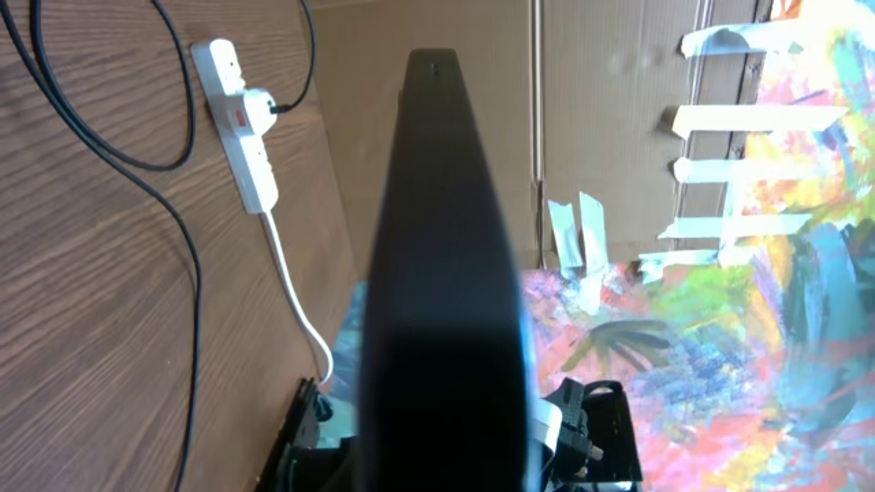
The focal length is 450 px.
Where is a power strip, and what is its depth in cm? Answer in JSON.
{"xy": [241, 104], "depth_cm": 49.7}
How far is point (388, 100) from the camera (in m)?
0.901
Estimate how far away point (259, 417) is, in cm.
55.9
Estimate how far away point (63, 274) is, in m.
0.311
